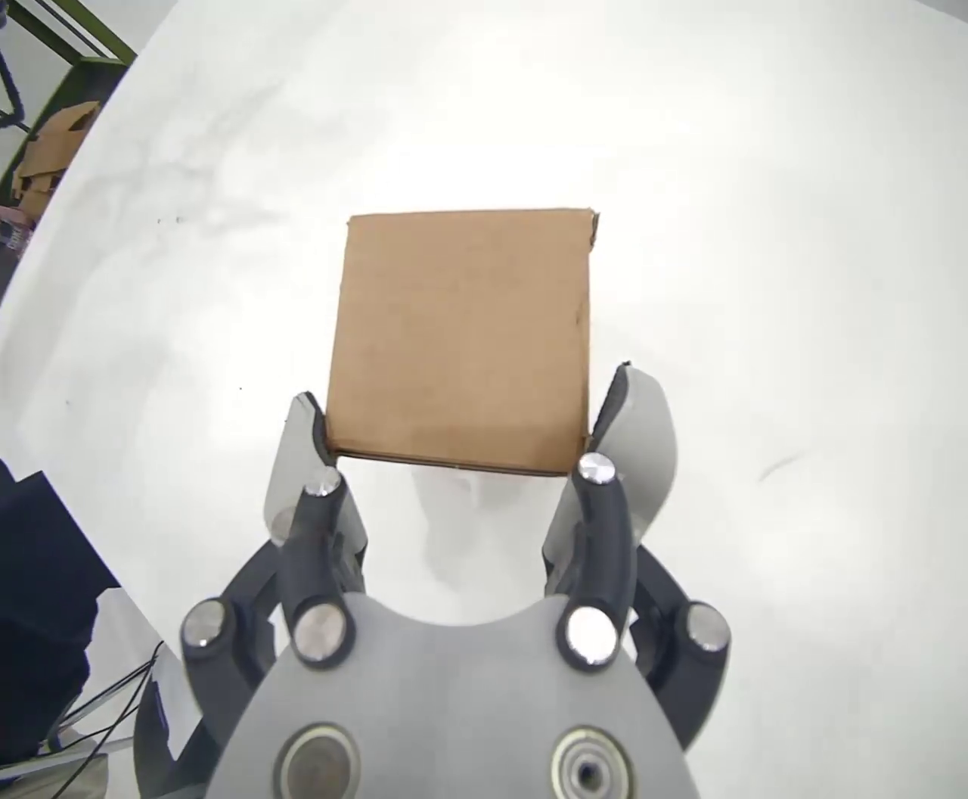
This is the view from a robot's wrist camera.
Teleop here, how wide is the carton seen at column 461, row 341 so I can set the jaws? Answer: Around 3.0 inches, I'd say.
